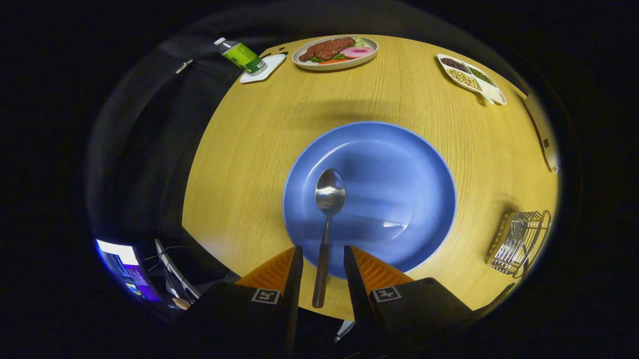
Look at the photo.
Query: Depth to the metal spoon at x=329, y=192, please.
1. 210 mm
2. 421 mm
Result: 1.
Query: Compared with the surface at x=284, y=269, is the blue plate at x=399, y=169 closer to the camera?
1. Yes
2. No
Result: 2.
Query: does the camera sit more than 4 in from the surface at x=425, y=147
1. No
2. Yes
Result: 2.
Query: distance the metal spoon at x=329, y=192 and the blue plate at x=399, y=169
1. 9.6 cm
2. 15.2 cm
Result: 1.
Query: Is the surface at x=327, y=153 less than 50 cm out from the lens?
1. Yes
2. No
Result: 1.
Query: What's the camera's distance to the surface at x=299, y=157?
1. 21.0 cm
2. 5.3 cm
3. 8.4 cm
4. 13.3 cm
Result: 1.
